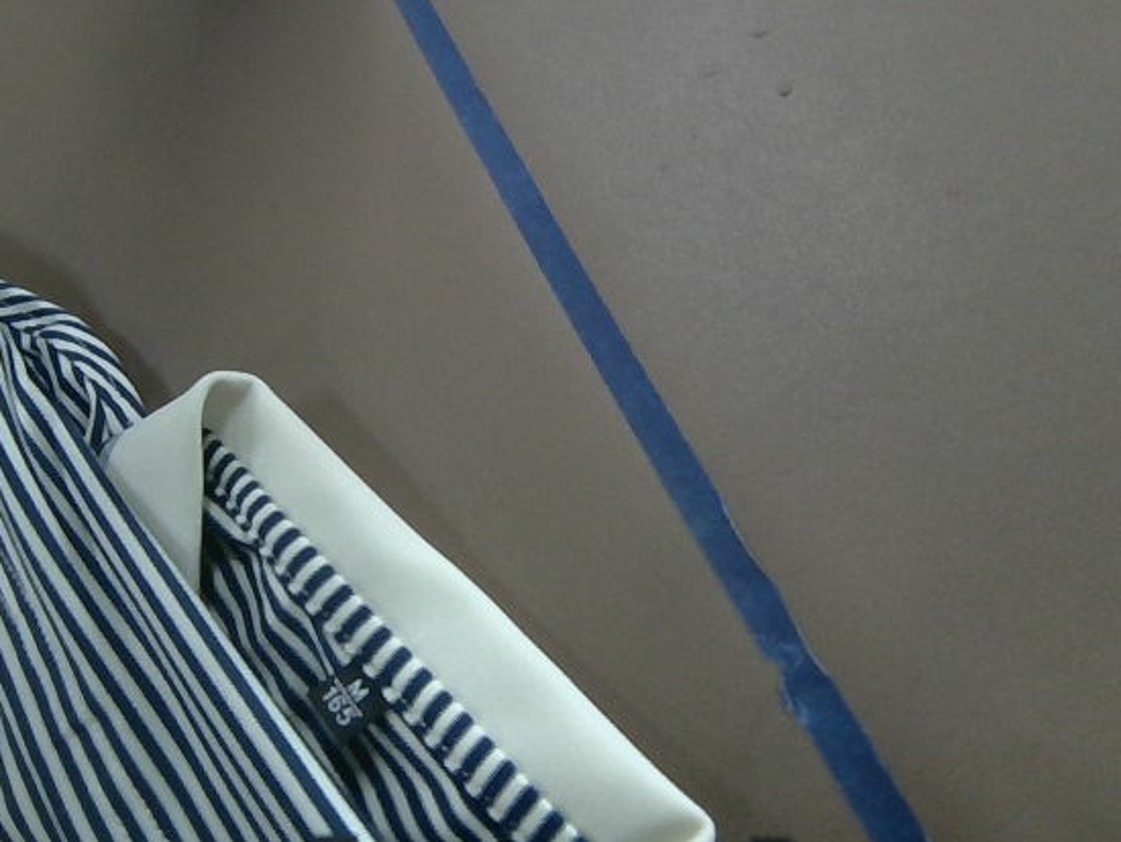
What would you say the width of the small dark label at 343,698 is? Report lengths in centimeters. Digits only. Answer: 1.4
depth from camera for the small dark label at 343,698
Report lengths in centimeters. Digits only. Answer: 21.3
